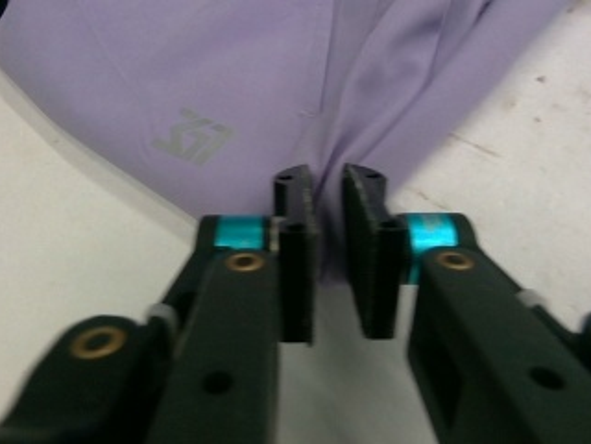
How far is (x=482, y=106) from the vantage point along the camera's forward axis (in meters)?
0.12

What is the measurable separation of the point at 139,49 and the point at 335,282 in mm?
106

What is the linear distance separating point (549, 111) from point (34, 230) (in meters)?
0.17

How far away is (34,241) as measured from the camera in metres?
0.13

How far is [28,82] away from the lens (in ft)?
0.49

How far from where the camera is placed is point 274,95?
0.395 ft

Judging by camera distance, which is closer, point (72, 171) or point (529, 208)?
point (529, 208)

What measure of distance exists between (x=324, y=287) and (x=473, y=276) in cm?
4.1

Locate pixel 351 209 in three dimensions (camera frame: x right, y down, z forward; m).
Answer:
(0.013, -0.003, 0.091)

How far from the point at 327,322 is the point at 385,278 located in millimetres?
29

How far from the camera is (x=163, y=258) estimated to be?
0.12 meters

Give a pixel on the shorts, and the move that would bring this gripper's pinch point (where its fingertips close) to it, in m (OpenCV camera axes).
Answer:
(207, 84), offset (-0.036, -0.052, 0.015)

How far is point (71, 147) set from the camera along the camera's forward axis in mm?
144

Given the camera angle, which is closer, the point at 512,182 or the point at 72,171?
the point at 512,182

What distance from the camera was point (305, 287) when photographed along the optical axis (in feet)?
0.25

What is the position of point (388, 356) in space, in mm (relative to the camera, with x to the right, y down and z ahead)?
(23, 32, 97)

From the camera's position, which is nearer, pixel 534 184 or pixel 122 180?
pixel 534 184

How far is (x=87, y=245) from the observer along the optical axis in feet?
0.41
